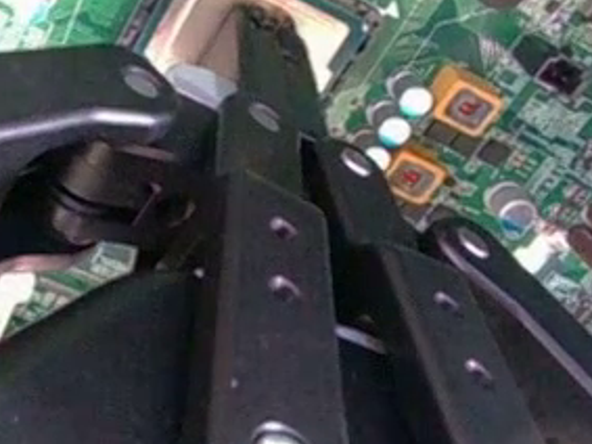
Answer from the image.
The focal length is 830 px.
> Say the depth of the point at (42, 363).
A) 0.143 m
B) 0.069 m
B
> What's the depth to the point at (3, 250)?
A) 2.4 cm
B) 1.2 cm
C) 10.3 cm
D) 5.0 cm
C
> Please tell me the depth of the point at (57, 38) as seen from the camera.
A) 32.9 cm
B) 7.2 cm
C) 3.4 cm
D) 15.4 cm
D
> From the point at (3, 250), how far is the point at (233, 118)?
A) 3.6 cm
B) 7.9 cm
A
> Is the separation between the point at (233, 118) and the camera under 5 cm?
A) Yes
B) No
B
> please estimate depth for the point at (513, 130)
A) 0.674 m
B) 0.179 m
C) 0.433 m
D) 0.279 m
B
